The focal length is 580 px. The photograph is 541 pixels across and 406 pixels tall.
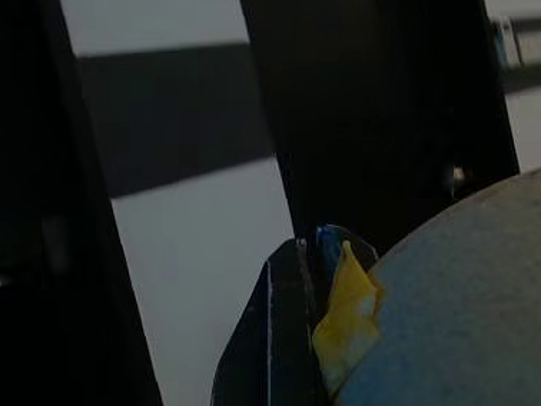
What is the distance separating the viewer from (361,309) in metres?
0.071

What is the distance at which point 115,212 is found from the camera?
0.828 m

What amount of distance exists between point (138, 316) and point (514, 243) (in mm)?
818

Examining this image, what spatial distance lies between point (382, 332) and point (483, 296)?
0.012m

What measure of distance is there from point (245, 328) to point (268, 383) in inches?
0.51

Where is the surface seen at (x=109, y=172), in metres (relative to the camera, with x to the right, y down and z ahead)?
(-0.228, -0.044, 0.824)

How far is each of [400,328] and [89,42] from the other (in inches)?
32.99

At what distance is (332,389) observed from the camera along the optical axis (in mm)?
69

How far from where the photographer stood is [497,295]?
0.201 ft

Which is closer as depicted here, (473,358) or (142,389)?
(473,358)

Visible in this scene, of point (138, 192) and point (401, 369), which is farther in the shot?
point (138, 192)

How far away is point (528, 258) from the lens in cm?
6.3

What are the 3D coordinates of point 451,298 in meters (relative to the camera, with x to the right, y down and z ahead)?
(0.020, 0.010, 0.064)

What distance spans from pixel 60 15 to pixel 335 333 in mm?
832

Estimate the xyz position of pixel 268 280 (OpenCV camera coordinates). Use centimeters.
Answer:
(0.0, 1.2, 9.1)

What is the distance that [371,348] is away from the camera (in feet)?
0.219

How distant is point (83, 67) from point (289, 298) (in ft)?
2.633

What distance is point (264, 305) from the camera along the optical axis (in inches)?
3.32

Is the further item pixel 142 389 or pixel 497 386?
pixel 142 389

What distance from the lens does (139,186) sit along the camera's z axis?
0.848m

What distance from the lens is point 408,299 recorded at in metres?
0.067
